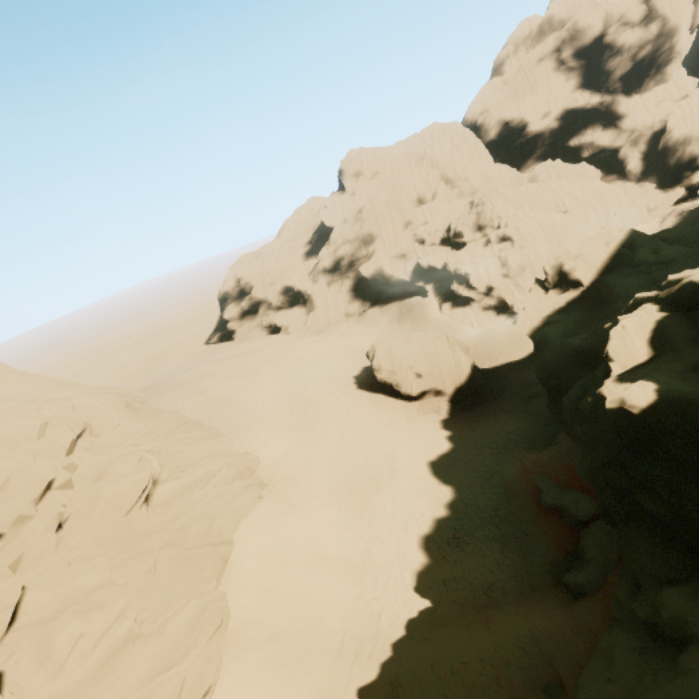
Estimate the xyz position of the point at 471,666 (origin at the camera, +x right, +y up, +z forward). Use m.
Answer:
(4.46, -11.65, 15.39)

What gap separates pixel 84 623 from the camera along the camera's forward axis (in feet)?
38.1

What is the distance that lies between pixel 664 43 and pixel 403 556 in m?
98.2

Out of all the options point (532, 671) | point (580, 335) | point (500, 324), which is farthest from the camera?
point (500, 324)

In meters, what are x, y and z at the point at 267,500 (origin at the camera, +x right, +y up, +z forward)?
(-4.84, -8.90, 24.35)

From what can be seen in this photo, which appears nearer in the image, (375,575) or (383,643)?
(383,643)

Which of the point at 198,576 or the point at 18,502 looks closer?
the point at 18,502

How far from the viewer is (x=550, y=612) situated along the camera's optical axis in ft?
55.5

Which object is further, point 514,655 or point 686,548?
point 514,655

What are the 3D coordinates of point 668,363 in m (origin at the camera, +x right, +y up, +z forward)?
(9.99, -0.48, 14.04)

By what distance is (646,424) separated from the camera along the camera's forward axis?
1306cm

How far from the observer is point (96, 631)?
38.6 feet

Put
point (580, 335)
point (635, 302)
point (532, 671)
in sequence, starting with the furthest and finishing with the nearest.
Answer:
point (580, 335) → point (635, 302) → point (532, 671)

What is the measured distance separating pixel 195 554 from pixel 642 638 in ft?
52.0

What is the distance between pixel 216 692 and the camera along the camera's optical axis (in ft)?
42.8

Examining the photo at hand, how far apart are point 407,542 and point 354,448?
897 centimetres

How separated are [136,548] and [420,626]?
12.3m

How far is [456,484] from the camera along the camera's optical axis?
2684 cm

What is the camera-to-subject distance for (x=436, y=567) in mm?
21129

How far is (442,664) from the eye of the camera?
15.6 m

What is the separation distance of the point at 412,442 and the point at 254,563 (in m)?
15.5

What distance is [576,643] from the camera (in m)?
14.9

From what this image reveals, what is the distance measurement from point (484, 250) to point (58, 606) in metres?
55.7
